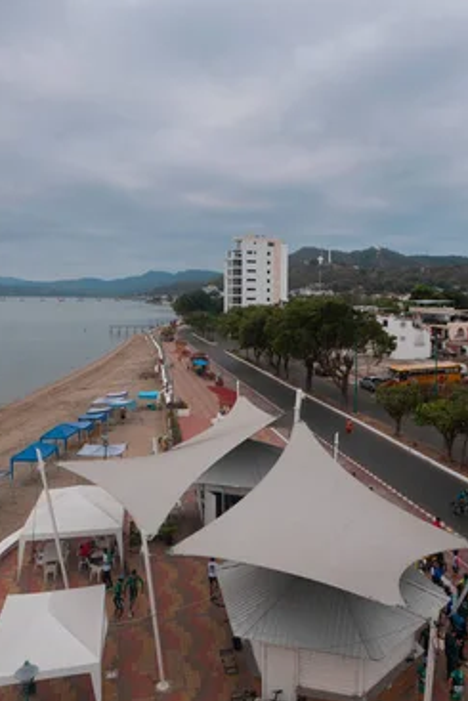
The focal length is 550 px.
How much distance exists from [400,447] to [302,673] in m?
19.3

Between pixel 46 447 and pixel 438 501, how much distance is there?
55.7 feet

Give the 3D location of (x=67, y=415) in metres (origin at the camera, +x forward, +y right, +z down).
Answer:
(41.87, -12.07, 4.65)

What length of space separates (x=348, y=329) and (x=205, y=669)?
1074 inches

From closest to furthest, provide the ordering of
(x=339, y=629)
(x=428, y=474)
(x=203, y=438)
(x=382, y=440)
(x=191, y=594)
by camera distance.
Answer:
(x=339, y=629) → (x=191, y=594) → (x=203, y=438) → (x=428, y=474) → (x=382, y=440)

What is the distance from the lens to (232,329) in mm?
66071

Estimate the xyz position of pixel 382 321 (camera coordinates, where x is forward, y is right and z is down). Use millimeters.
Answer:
(59255, 16366, -3195)

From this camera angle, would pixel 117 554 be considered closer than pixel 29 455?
Yes

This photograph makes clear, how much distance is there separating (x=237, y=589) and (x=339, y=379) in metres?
29.5

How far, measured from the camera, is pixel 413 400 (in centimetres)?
2664

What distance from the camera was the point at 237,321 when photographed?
63146mm

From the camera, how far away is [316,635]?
378 inches

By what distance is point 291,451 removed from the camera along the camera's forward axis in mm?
13293

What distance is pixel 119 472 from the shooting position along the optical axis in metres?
14.4

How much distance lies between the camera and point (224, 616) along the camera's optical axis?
1336 centimetres

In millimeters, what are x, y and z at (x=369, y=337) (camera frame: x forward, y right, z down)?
(37028, 9285, -955)

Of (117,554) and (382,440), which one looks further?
(382,440)

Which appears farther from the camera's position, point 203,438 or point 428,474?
point 428,474

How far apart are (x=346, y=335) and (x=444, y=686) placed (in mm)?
27095

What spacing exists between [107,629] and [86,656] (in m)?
3.23

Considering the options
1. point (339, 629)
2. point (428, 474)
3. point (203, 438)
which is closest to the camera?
point (339, 629)

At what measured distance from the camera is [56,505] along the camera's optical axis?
16329mm

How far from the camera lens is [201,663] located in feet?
38.3
